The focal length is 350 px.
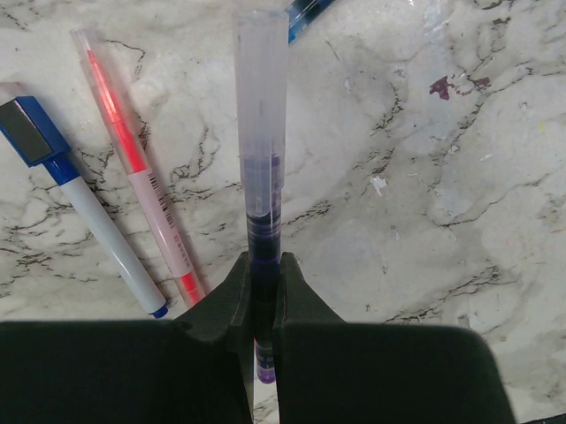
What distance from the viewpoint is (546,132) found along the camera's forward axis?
15.0 centimetres

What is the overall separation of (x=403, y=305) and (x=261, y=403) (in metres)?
0.096

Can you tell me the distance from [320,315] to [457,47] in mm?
121

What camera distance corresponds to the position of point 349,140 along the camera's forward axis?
0.146 metres

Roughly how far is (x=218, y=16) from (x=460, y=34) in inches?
3.68

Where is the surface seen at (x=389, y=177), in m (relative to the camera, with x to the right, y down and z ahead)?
(0.046, -0.017, 0.152)

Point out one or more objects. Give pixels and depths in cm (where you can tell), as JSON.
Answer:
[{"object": "dark pen", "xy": [261, 185]}, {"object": "blue cap", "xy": [61, 168], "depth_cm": 13.3}, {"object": "red pen", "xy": [133, 158], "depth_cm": 13.5}]

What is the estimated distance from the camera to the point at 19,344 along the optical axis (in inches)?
1.27

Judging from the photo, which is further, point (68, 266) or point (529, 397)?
point (529, 397)

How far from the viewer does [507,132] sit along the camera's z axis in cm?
14.9

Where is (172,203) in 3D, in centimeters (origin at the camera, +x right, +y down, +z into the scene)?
(-4.9, -0.5, 15.0)

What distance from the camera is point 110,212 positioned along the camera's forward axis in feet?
0.490

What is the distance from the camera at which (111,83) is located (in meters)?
0.131

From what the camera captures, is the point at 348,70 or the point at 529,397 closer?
the point at 348,70

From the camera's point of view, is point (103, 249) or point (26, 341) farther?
point (103, 249)

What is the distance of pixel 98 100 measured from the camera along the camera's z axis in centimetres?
13.0

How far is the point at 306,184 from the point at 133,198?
0.245ft

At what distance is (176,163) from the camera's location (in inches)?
5.68
